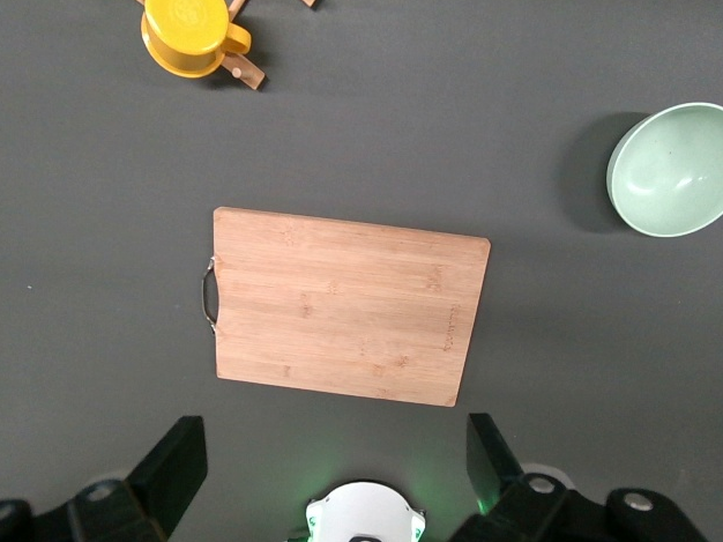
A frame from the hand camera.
Query: what is distance of point (414, 365) to the camera
[A] 33 inches
[B] 23 inches
[C] 11 inches
[D] 16 inches
Result: B
Query: In terms of distance from the camera, does point (231, 520) exceed point (681, 451)?
[A] No
[B] Yes
Result: B
Query: Can you tell how far point (620, 163) is from the camera?
[A] 30 inches
[B] 12 inches
[C] 19 inches
[D] 46 inches
Result: C
Query: How much distance separates the camera from point (417, 505)?
[A] 8 inches
[B] 27 inches
[C] 4 inches
[D] 15 inches
Result: B
